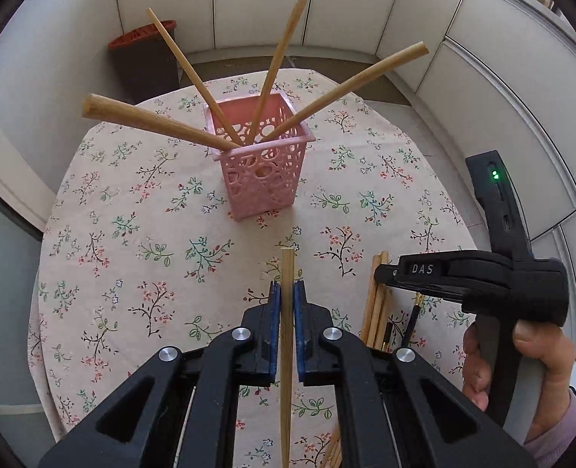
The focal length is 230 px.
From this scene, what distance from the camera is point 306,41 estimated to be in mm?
836

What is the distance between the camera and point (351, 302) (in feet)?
0.729

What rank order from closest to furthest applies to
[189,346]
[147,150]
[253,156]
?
[253,156] < [189,346] < [147,150]

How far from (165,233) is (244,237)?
8.9 centimetres

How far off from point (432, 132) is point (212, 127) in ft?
3.237

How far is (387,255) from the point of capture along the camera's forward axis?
245 millimetres

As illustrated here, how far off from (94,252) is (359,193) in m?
0.334

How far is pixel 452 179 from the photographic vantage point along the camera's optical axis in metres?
0.697

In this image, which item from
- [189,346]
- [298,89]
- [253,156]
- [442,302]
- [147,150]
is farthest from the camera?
[298,89]

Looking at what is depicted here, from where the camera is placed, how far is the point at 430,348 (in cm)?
20.5

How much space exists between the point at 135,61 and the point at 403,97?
1143 millimetres

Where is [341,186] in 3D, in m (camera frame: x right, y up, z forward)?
(0.066, 0.059, 0.280)

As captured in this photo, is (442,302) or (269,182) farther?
(442,302)

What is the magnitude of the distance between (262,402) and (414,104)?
1.168 metres

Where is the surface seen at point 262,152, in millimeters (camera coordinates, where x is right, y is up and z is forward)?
(-19, 60, 164)

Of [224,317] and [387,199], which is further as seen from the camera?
[387,199]

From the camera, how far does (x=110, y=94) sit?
0.558 m

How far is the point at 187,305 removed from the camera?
20.4 cm

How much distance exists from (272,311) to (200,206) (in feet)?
0.614

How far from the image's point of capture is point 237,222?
0.245 metres

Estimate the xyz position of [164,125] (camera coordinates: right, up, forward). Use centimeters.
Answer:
(-5.7, 5.0, 8.9)

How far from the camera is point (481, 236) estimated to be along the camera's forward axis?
60.9 cm

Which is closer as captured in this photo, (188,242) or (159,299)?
(159,299)
